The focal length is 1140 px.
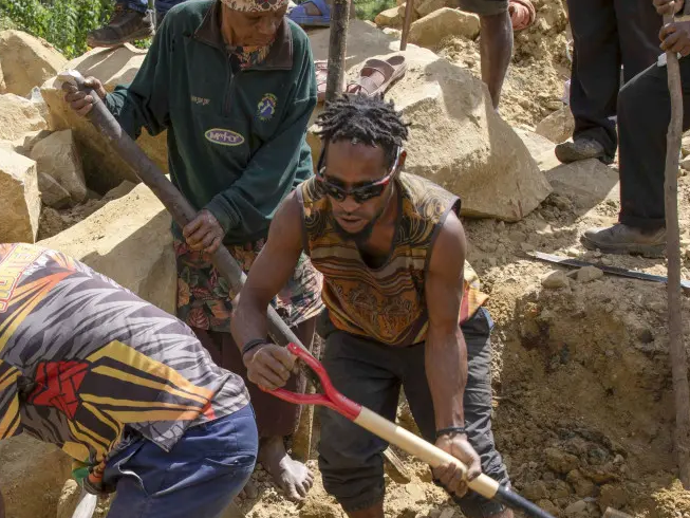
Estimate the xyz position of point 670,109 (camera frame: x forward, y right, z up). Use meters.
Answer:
(4.61, 1.32, 0.61)

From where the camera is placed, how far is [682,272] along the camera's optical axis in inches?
204

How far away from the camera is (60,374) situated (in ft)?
8.70

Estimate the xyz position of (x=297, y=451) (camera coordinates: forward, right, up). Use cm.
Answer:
(453, -19, -77)

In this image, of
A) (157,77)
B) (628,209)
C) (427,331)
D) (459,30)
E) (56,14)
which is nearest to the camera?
(427,331)

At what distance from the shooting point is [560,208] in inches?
220

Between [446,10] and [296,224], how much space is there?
4.75 meters

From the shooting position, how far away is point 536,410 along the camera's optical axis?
4.71 m

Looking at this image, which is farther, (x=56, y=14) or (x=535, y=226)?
(x=56, y=14)

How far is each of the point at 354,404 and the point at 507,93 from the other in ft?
15.8

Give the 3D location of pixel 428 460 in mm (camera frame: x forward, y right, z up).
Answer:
(3124, 230, -553)

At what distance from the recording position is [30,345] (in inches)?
102

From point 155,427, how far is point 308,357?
57cm

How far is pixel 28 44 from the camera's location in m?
7.89

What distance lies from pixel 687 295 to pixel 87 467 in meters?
2.96

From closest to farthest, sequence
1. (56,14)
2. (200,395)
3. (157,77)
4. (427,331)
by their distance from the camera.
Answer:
(200,395), (427,331), (157,77), (56,14)

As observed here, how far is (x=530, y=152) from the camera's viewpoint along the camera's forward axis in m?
6.00

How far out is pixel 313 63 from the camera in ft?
13.5

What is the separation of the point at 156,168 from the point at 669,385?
2217 mm

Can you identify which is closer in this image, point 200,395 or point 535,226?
point 200,395

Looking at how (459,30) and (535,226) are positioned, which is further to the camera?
(459,30)

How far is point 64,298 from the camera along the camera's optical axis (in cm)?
268

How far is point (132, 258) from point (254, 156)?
2.72 ft
